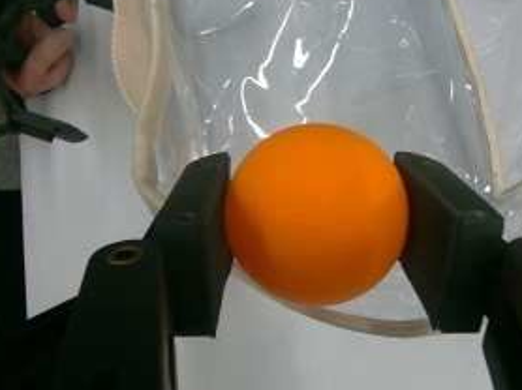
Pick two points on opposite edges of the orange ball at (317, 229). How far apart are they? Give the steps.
Physical size ≈ 4.4 cm
Opposite edges: (317, 124), (317, 304)
Apparent size = 304 - 124 = 180 px
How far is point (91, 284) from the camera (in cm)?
6.7
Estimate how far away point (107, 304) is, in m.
0.06
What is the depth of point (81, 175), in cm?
34.5
